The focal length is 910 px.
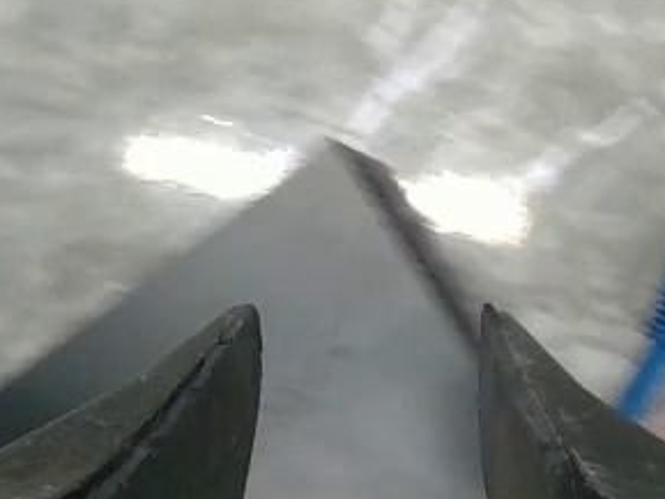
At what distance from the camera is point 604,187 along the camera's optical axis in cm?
22.1

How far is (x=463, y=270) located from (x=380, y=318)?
0.03 meters

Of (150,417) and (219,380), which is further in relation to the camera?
(219,380)

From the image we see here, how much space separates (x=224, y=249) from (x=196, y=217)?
35 millimetres

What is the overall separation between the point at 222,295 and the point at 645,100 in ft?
0.38

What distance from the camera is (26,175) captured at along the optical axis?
28.3 centimetres

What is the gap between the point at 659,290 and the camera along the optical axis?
0.704 feet

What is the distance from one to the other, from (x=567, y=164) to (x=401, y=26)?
0.195ft

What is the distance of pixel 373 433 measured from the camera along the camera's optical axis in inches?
8.50

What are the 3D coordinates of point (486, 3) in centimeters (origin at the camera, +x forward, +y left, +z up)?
(23.5, -4.1, 6.5)

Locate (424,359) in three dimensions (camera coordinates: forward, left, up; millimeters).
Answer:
(213, -22, -26)

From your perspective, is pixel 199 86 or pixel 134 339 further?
pixel 199 86

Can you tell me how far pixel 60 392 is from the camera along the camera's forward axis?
0.802 feet

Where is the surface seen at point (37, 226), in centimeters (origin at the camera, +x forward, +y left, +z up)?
(28.0, 8.9, 0.7)

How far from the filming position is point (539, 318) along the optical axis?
225mm

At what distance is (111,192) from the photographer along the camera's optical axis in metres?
0.27

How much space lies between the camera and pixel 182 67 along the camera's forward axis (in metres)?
0.27

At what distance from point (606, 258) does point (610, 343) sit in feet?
0.07

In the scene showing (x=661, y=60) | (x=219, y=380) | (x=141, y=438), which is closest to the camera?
(x=141, y=438)

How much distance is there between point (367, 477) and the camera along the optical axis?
0.708 ft

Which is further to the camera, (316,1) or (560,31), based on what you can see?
(316,1)

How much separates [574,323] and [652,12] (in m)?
0.08

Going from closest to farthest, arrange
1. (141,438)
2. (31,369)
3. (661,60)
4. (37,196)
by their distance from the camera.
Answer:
(141,438), (661,60), (31,369), (37,196)
